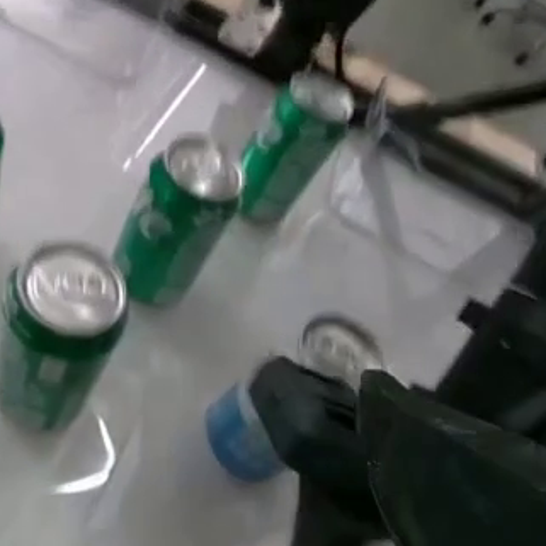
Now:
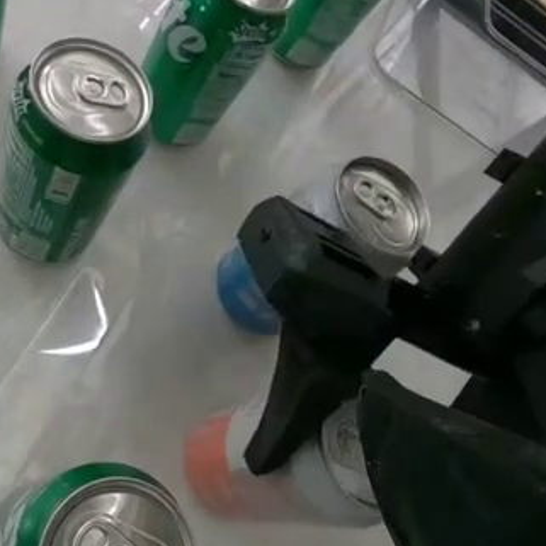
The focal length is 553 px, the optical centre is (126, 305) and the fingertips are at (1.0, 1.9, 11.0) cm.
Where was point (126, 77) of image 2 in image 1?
[102, 272]
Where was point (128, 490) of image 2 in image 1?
out of view
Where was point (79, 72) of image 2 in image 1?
[59, 272]
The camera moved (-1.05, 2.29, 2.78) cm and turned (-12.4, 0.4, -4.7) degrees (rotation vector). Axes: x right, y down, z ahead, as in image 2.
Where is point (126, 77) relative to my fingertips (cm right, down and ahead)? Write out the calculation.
Same point in image 1: (102, 272)
Lens distortion: small
Without the rotation = (102, 272) rotated by (12.4, -0.4, 4.7) degrees = (105, 146)
Shift in y = 146 - 77 = 69 px
Pixels from centre = 146 - 305 = -159 px
Depth = (focal length × move down - pixels from centre × move ahead) / shift = (553 × 2.29 - (-159) × 2.78) / 69 = (1266.37 - (-442.02)) / 69 = 1708.39 / 69 = 24.8 cm
Right of the camera = (x - centre x) × depth / focal length = (126 - 126) × 24.8 / 553 = 0.0 cm
Down from the camera = (y - centre y) × depth / focal length = (77 - 305) × 24.8 / 553 = -10.2 cm
Offset = (right, down, depth) - fingertips = (0.0, -10.2, 24.8) - (1.0, 1.9, 11.0) = (-1.0, -12.1, 13.8) cm
Would closing now pinch that exact spot? no
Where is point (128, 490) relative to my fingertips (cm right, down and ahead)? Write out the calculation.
Same point in image 1: out of view, so can't triangulate
Estimated depth ≈ 18.8 cm
Right of the camera = (x - centre x) × depth / focal length = (128 - 126) × 18.8 / 553 = 0.1 cm
Down from the camera = (y - centre y) × depth / focal length = (490 - 305) × 18.8 / 553 = 6.3 cm
Offset = (right, down, depth) - fingertips = (0.1, 6.3, 18.8) - (1.0, 1.9, 11.0) = (-0.9, 4.4, 7.8) cm
Would closing now pinch that exact spot? no
